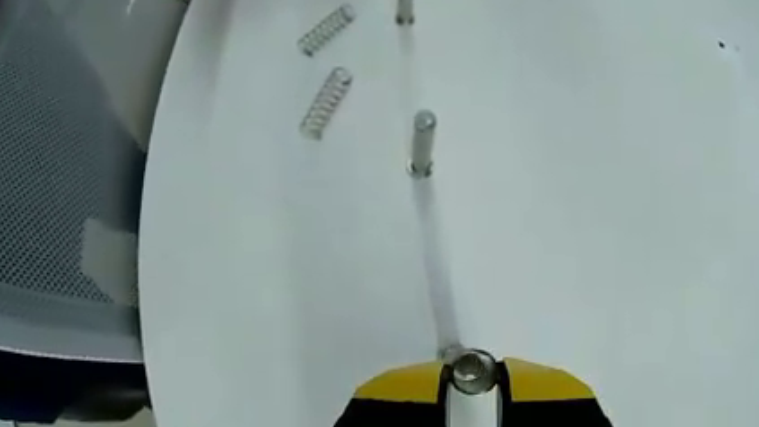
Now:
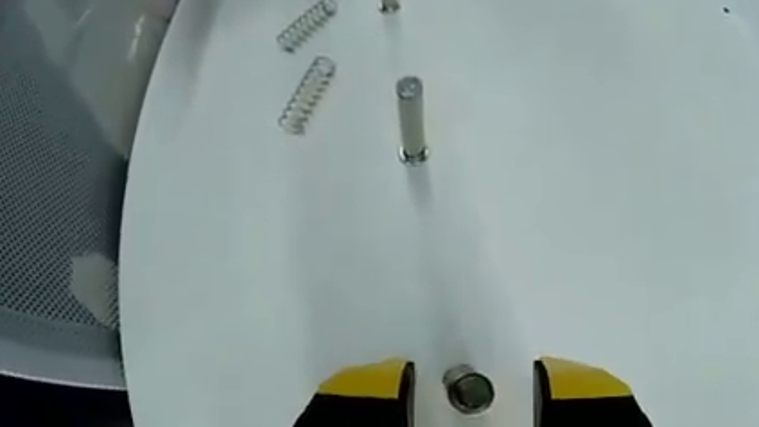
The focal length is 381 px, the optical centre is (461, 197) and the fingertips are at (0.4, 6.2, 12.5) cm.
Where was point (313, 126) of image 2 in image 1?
[329, 132]
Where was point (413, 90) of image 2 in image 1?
[428, 124]
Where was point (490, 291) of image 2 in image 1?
[478, 298]
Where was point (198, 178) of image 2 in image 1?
[217, 176]
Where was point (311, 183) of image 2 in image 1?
[325, 188]
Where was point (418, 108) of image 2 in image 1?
[430, 137]
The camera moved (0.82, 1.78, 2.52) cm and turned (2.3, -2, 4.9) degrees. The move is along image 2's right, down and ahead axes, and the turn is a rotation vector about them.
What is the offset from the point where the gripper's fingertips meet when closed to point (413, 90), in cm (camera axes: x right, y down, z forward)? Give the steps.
Same point in image 1: (428, 124)
Lens distortion: small
With the camera's turn undone = (428, 124) rotated by (-2.3, 2, -4.9) degrees = (436, 142)
Parallax in y = 142 - 90 = 52 px
Pixels from centre = 142 - 197 = -55 px
Depth = (focal length × move down - pixels from centre × move ahead) / parallax = (381 × 1.78 - (-55) × 2.52) / 52 = (678.18 - (-138.6)) / 52 = 816.78 / 52 = 15.7 cm
Right of the camera ≈ -2.0 cm
Down from the camera ≈ -4.6 cm
From the fingertips = (right, down, depth) - fingertips = (-2.0, -4.6, 15.7) - (0.4, 6.2, 12.5) = (-2.4, -10.8, 3.2) cm
Between the fingers? no
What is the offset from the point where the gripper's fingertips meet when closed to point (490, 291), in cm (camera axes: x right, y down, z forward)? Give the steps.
Same point in image 1: (478, 298)
Lens distortion: small
With the camera's turn undone = (478, 298) rotated by (-2.3, 2, -4.9) degrees = (501, 312)
Parallax in y = 312 - 291 = 21 px
Pixels from centre = 312 - 197 = 115 px
Depth = (focal length × move down - pixels from centre × move ahead) / parallax = (381 × 1.78 - 115 × 2.52) / 21 = (678.18 - 289.8) / 21 = 388.38 / 21 = 18.5 cm
Right of the camera ≈ 1.5 cm
Down from the camera ≈ 4.7 cm
From the fingertips = (right, down, depth) - fingertips = (1.5, 4.7, 18.5) - (0.4, 6.2, 12.5) = (1.1, -1.5, 6.0) cm
Between the fingers? no
